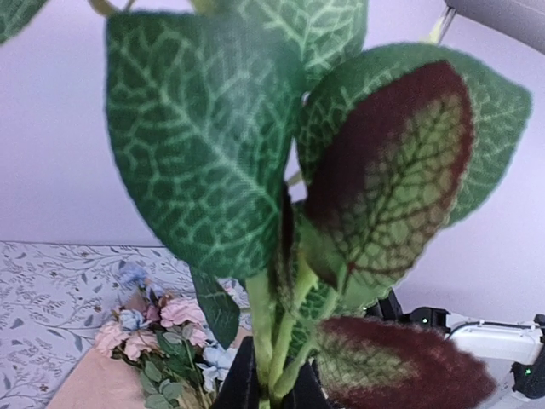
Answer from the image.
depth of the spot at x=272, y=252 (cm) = 6.2
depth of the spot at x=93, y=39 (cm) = 36.0
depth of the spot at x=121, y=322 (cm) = 41.9
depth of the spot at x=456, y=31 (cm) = 65.4
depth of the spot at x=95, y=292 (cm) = 50.7
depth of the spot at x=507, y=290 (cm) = 52.7
